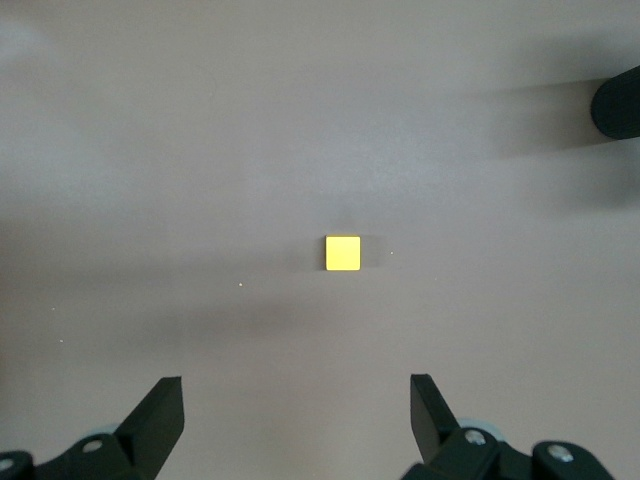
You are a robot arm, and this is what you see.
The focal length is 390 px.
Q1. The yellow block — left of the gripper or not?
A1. No.

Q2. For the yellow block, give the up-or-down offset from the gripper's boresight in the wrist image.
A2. Up 0.2 cm.

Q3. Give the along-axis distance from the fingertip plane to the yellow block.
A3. 42.0 cm.

